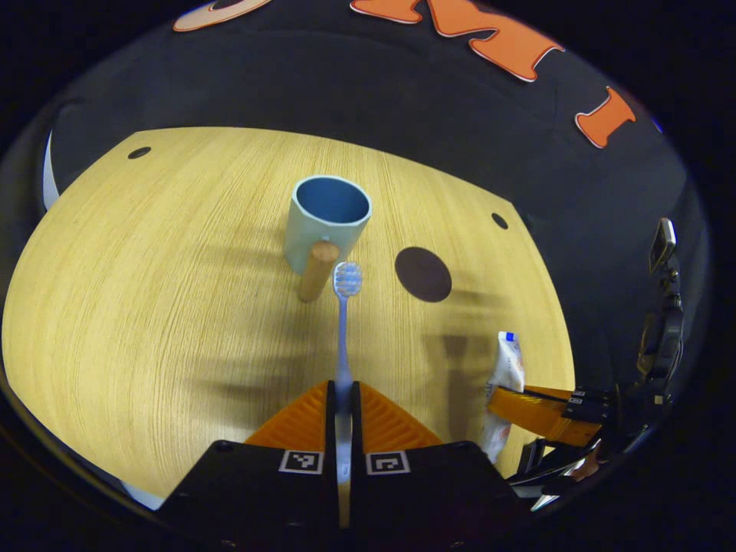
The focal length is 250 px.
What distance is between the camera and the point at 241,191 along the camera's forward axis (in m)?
0.33

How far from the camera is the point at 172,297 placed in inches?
8.34

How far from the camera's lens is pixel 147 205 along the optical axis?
0.25 m

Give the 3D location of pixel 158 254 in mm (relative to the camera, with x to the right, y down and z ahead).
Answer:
(-265, -33, 227)

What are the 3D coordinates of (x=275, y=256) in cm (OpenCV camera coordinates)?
(-11.5, -2.8, 29.1)

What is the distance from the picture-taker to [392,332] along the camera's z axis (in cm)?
29.7

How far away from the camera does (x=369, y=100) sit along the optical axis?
381 millimetres

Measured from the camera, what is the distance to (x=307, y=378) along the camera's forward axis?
22.9cm

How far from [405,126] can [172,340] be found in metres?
0.60

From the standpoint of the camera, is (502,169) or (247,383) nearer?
(247,383)

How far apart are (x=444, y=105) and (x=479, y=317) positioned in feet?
1.56

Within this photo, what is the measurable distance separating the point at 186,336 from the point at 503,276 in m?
0.55

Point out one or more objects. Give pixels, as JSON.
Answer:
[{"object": "cup", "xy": [324, 222]}, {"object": "toothbrush", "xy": [343, 322]}]

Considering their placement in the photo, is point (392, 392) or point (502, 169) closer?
point (392, 392)

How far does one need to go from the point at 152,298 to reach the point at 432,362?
35.7cm

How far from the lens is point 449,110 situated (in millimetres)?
387

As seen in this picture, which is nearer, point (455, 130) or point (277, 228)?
point (277, 228)

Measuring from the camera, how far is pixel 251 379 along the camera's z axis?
0.20 m
